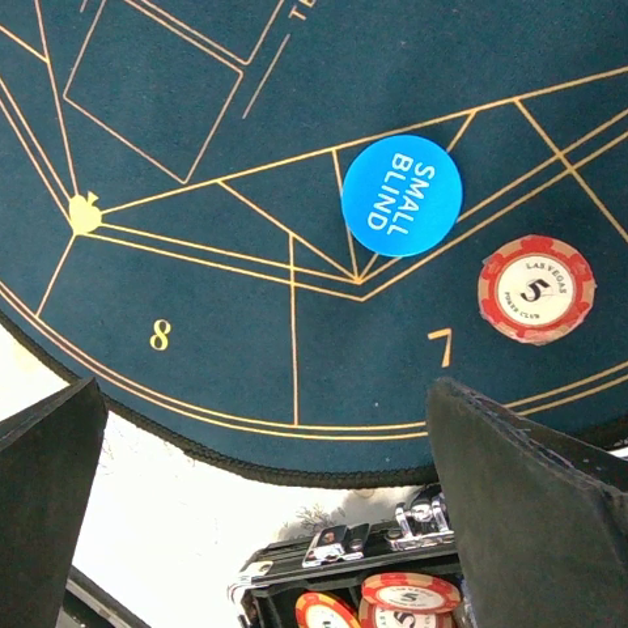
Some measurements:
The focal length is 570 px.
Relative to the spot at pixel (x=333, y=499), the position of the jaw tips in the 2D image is higher.
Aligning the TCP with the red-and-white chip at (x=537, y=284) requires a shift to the right.
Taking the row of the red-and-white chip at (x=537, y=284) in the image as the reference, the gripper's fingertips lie below it.
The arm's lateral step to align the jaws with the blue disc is 6 centimetres right.
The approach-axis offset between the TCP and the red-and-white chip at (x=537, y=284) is 6 centimetres.
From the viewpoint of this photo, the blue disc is 24 centimetres away.
